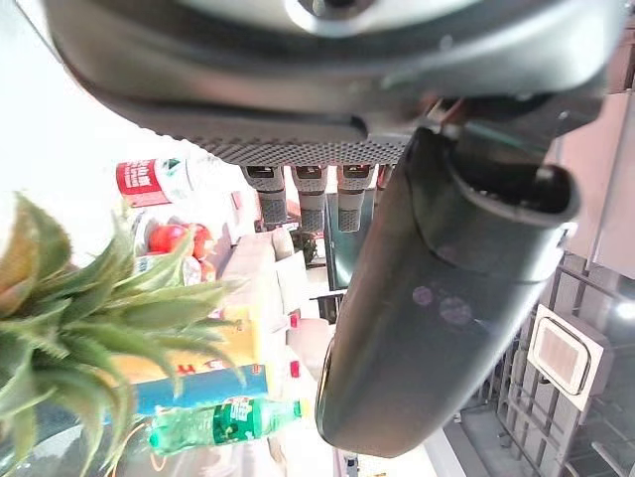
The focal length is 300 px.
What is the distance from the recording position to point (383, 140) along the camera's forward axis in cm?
7.7

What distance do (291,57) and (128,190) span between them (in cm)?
40.8

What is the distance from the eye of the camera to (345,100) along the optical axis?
4.9 centimetres

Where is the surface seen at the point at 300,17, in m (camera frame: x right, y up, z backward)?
(-0.004, 0.030, -0.040)

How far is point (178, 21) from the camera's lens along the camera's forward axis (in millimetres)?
39

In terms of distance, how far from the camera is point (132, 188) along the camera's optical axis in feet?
1.204

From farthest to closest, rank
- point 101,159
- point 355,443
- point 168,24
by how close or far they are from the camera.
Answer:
point 101,159 > point 355,443 > point 168,24

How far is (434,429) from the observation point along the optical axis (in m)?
0.086

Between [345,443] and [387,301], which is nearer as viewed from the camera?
[387,301]

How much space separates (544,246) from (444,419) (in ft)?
0.185

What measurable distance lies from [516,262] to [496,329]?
16 mm

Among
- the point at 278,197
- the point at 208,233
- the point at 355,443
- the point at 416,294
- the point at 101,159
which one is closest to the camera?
the point at 416,294

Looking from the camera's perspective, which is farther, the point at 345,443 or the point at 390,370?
the point at 345,443

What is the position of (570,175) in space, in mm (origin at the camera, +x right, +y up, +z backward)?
(44, 13, -55)

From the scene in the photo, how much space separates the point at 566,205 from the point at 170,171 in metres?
0.410

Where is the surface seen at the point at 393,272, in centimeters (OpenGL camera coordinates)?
(1.2, -0.5, -6.0)

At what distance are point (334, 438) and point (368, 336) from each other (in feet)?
0.155

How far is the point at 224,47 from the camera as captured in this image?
0.135ft

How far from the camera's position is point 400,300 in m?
0.062

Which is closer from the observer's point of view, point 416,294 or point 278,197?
point 416,294

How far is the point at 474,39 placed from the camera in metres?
0.039

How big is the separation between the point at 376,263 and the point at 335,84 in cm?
3.5

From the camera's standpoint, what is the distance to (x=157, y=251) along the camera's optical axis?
421mm
